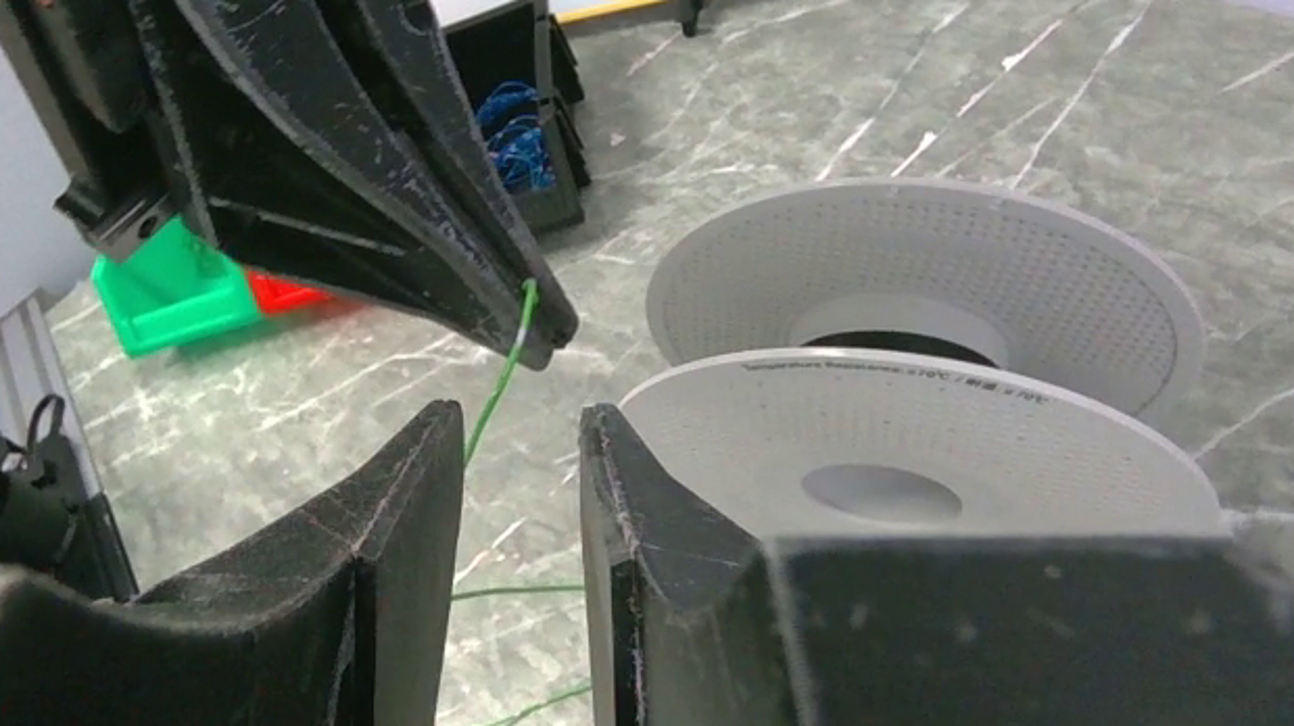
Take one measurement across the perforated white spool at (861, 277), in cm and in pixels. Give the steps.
Actual size ≈ 17.4 cm
Endpoints: (667, 255), (1198, 317)
Size in the image = √((1198 − 667)² + (317 − 255)²) = 535 px
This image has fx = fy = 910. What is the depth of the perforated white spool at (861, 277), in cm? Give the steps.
Distance = focal length × actual size ÷ size in the image = 910 × 17.4 ÷ 535 = 29.6 cm
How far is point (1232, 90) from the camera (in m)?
0.47
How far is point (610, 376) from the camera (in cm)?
52.5
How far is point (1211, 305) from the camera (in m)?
0.42
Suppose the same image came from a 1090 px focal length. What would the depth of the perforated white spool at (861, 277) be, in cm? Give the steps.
Distance = focal length × actual size ÷ size in the image = 1090 × 17.4 ÷ 535 = 35.5 cm
